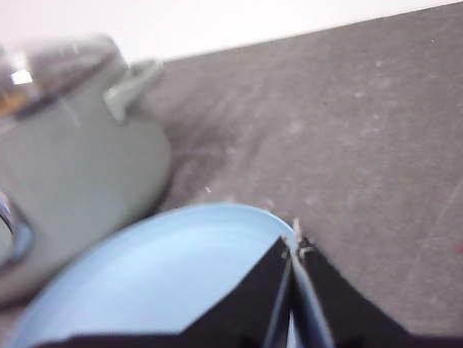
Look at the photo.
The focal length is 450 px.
**Question:** What planar nudge makes the fingers point straight at the light-blue plate @ (169,266)?
(A) 9.2 cm to the left / 12.7 cm up
(B) 9.2 cm to the right / 12.7 cm down
(C) 9.2 cm to the right / 12.7 cm up
(D) 9.2 cm to the left / 12.7 cm down
**Answer:** D

**Question:** How far should the end effector advance along its axis to be level with the light-blue plate @ (169,266)?
(A) 7.5 cm
(B) 11.4 cm
(C) 4.9 cm
(D) 17.4 cm
**Answer:** D

**Question:** How far are the pincers' tips from the lid @ (7,79)?
(A) 20.0 cm
(B) 40.8 cm
**Answer:** B

